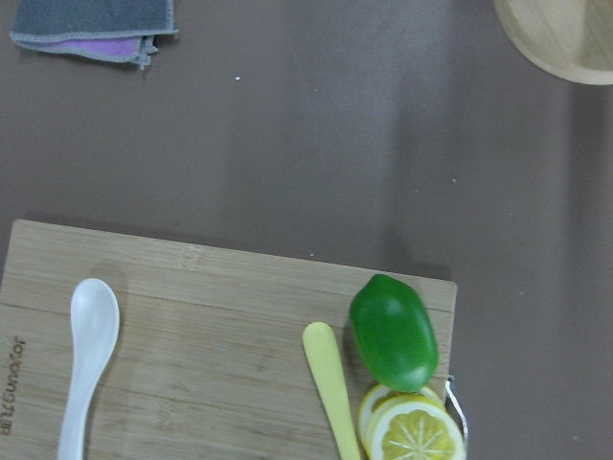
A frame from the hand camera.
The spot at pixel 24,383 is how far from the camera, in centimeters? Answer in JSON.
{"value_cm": 32.3}
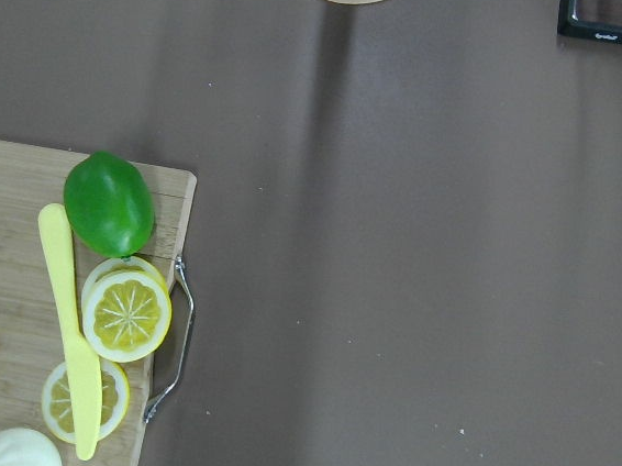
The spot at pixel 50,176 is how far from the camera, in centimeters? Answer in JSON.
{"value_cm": 37.4}
